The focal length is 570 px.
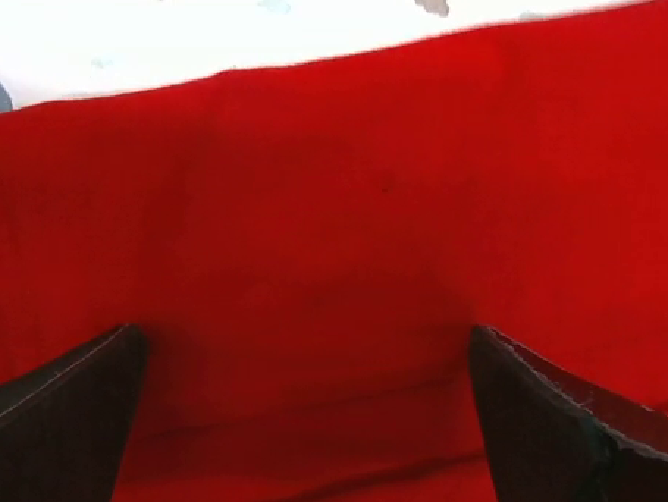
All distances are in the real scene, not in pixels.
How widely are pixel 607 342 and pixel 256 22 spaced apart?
0.422ft

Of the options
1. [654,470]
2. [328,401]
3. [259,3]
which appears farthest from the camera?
[328,401]

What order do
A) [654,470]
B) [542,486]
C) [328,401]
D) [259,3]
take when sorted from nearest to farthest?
1. [654,470]
2. [542,486]
3. [259,3]
4. [328,401]

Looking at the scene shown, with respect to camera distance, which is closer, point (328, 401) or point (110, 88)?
point (110, 88)

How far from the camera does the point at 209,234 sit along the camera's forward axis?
0.483ft

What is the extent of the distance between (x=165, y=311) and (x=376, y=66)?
0.084m

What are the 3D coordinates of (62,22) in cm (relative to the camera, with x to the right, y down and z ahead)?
(-6.6, -5.6, 13.8)

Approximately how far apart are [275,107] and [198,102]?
0.74 inches

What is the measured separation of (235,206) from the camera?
147mm

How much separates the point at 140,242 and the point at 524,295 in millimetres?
104

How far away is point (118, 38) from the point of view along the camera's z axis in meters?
0.139

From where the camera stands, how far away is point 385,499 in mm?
168

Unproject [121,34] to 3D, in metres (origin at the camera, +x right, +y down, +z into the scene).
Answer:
(-0.052, -0.053, 0.139)

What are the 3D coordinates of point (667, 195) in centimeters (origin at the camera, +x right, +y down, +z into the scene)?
(8.9, -1.5, 15.1)

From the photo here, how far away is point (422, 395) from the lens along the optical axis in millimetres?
166

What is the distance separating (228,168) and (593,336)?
111mm

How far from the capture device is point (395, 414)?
0.166 meters

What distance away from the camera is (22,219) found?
0.468 ft

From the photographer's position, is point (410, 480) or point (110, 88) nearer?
point (110, 88)

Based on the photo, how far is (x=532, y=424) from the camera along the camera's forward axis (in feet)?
0.339

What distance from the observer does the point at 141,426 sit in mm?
161

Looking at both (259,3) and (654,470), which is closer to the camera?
(654,470)

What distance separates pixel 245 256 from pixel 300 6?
0.064 meters
